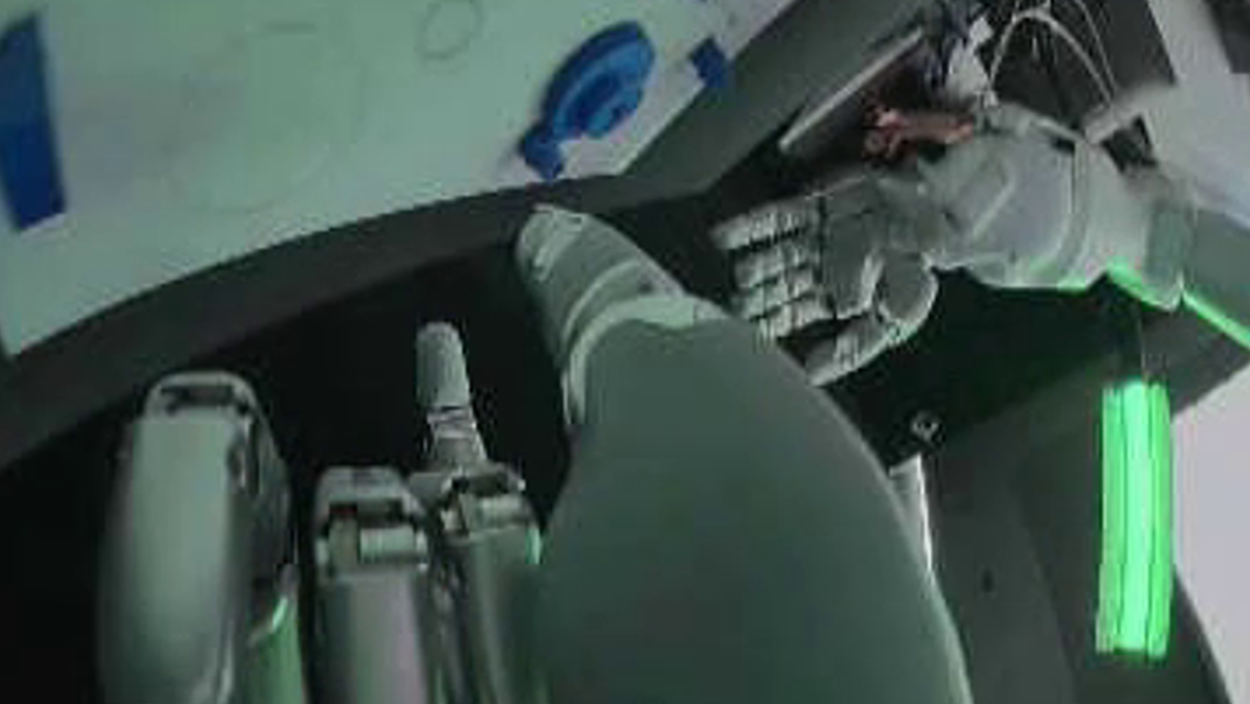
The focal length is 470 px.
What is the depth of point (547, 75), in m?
0.188
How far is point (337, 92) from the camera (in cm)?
12.1
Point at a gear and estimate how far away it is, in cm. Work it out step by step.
Position in the image: (600, 92)
Endpoints: (526, 161), (647, 40)
Span in the image = √((647 - 526)² + (161 - 40)²) = 171 px
Actual span ≈ 7.6 cm
Depth = focal length × actual span / span in the image = 470 × 7.6 / 171 = 20.9 cm
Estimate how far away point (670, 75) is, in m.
0.262
